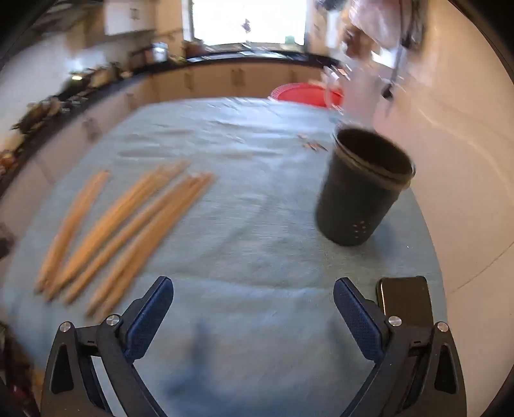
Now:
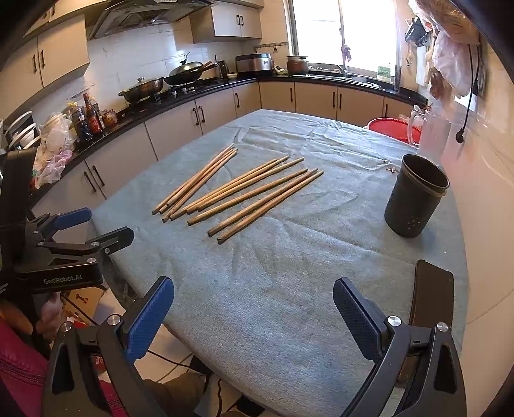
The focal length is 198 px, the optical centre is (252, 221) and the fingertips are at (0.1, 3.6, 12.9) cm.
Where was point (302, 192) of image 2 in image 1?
[188, 217]
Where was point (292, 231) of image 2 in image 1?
[181, 292]
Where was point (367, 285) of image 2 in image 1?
[310, 352]
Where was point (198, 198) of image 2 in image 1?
[68, 263]
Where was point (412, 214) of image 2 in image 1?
[361, 218]
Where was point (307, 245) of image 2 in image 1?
[208, 313]
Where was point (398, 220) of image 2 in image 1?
[339, 228]
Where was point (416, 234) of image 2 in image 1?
[366, 238]
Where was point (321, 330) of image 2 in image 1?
out of view
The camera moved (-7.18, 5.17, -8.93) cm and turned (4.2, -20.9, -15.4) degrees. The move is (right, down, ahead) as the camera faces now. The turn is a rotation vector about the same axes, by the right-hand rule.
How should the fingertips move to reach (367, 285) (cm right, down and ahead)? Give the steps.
Same point in image 1: (310, 352)
Lens distortion: too large to triangulate
Depth by eye ≈ 19.0 cm
Right of the camera ≈ 13.2 cm
Down from the camera ≈ 7.3 cm
From the fingertips = (right, down, depth) - fingertips = (13.2, 7.3, 19.0) - (0.1, 3.6, 12.9) = (13.1, 3.7, 6.1) cm
Between the fingers? no
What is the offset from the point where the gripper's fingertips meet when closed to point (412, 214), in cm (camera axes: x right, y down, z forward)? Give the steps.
Same point in image 1: (361, 218)
Lens distortion: too large to triangulate
Depth by eye ≈ 20.0 cm
Right of the camera ≈ 21.5 cm
Down from the camera ≈ -1.1 cm
From the fingertips = (right, down, depth) - fingertips = (21.5, -1.1, 20.0) - (0.1, 3.6, 12.9) = (21.4, -4.7, 7.1) cm
Between the fingers? no
